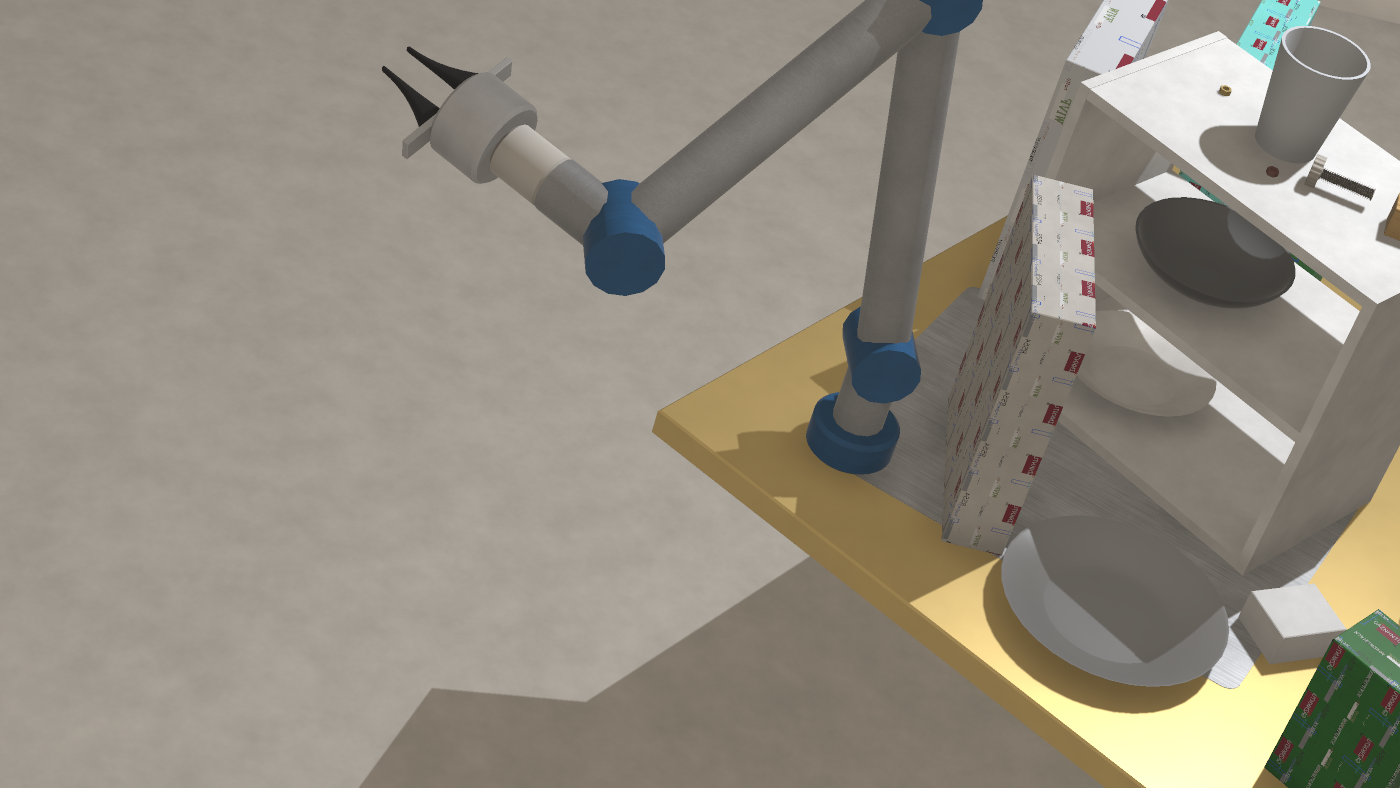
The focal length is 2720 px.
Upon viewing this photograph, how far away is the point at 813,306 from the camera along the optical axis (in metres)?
3.977

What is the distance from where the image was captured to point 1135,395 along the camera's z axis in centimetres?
259.9

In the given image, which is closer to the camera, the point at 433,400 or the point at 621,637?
the point at 621,637

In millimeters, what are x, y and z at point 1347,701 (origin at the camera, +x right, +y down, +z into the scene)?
(520, 247, 2186)

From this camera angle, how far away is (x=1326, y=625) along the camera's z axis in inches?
93.56

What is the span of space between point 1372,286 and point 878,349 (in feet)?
1.373

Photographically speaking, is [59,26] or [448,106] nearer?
[448,106]

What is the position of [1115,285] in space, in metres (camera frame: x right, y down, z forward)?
(0.376, -0.098, 2.463)

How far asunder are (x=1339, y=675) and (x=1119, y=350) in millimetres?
546

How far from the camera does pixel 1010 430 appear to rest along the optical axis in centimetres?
231.1

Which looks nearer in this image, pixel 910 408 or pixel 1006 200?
pixel 910 408

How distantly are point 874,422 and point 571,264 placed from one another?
1554mm

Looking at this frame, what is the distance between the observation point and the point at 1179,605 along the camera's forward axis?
2393 mm

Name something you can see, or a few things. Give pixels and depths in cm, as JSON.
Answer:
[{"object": "plate", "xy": [1115, 601], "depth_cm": 238.4}, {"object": "bolt", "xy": [1335, 179], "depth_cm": 235.9}]

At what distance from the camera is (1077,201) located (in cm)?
237.0

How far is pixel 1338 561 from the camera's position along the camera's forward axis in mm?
2504

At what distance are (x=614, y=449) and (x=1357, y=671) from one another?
160.9 centimetres

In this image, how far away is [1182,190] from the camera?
2.609 m
